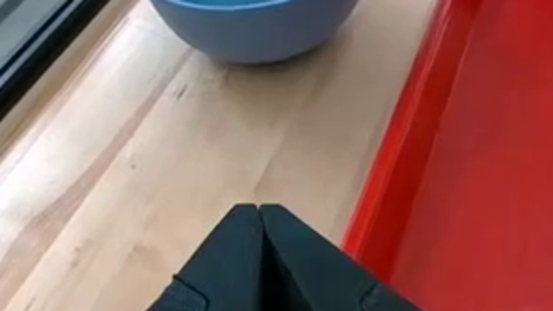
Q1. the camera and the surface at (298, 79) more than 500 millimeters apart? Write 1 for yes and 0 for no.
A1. 0

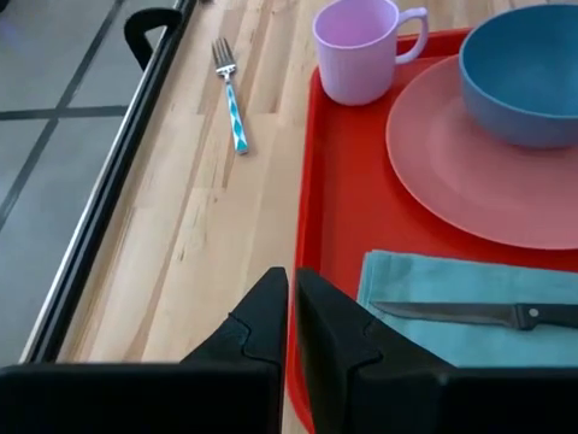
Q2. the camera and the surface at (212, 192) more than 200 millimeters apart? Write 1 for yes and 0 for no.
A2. 1

